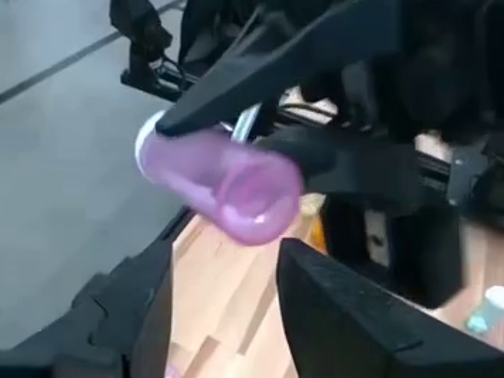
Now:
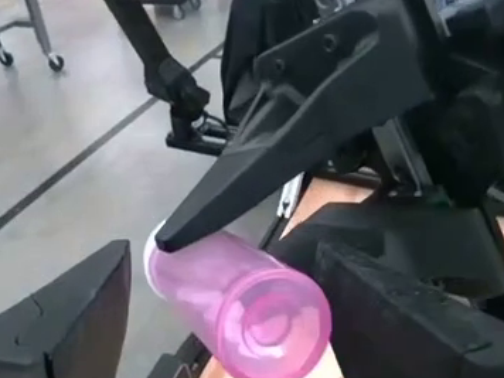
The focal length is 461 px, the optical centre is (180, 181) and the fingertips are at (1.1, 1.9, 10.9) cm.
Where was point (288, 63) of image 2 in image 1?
out of view
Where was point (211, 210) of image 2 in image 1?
[211, 107]
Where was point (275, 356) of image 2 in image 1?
[257, 222]
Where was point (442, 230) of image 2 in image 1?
[380, 158]
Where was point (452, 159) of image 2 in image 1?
[400, 103]
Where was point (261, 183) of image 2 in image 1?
[250, 95]
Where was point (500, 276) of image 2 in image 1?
[412, 200]
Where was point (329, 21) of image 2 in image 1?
out of view
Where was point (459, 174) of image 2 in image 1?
[403, 115]
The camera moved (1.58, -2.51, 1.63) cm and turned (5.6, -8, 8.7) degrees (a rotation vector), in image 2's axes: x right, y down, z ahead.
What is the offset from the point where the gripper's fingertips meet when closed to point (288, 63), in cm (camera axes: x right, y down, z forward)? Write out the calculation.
Same point in image 1: out of view, so can't triangulate
Depth by eye ~ 14.6 cm
Right of the camera = (x - centre x) * depth / focal length = (288 - 180) * 14.6 / 461 = 3.4 cm
Down from the camera = (y - centre y) * depth / focal length = (63 - 181) * 14.6 / 461 = -3.7 cm
From the fingertips = (right, down, depth) - fingertips = (3.4, -3.7, 14.6) - (1.1, 1.9, 10.9) = (2.3, -5.6, 3.7) cm
Would closing now pinch that exact spot? no
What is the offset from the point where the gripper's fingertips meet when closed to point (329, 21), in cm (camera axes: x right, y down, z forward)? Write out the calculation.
Same point in image 1: out of view, so can't triangulate
Depth by eye ~ 12.7 cm
Right of the camera = (x - centre x) * depth / focal length = (329 - 180) * 12.7 / 461 = 4.1 cm
Down from the camera = (y - centre y) * depth / focal length = (21 - 181) * 12.7 / 461 = -4.4 cm
From the fingertips = (right, down, depth) - fingertips = (4.1, -4.4, 12.7) - (1.1, 1.9, 10.9) = (3.0, -6.3, 1.8) cm
Would closing now pinch that exact spot? no
